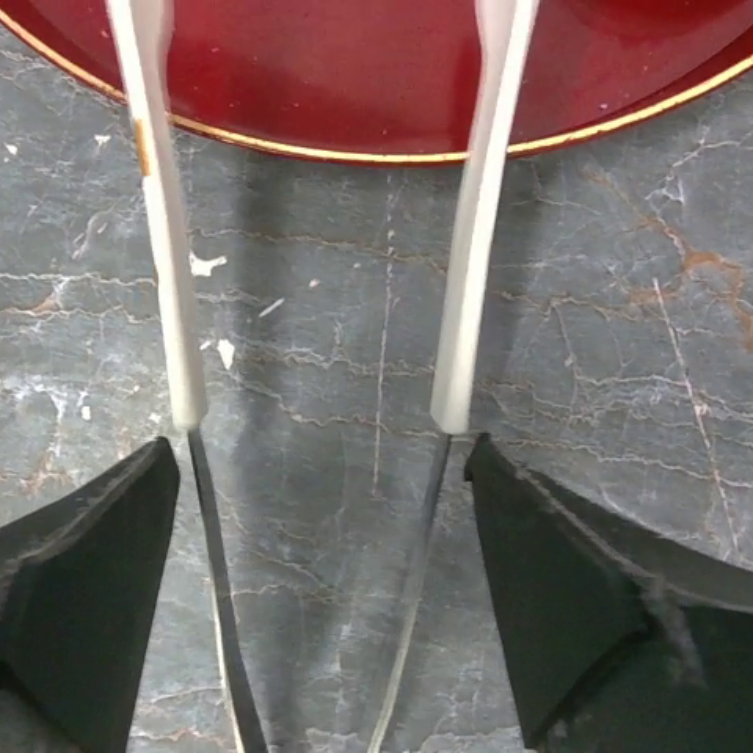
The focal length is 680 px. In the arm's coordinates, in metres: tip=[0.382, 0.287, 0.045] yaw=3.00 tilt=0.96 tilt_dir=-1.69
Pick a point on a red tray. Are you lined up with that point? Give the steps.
Red tray: pixel (317, 79)
Going straight down, the gripper lands at: (330, 450)
Gap right in the image ≈ -0.003 m
Gap up in the image ≈ 0.101 m
Image right, in the arm's axes = (cos(yaw), sin(yaw)) = (cos(3.00), sin(3.00)) = (-0.990, 0.141)
Image up, in the arm's axes = (-sin(yaw), cos(yaw)) = (-0.141, -0.990)
Move = gap right · image right + gap up · image up = -0.003 · (-0.990, 0.141) + 0.101 · (-0.141, -0.990) = (-0.011, -0.100) m
Target = tip + move = (0.382, 0.287) + (-0.011, -0.100) = (0.371, 0.187) m
Distance to move = √((-0.011)² + (-0.100)²) = 0.101 m
Lined up (within 0.02 m)? 0.101 ≥ 0.02, so no
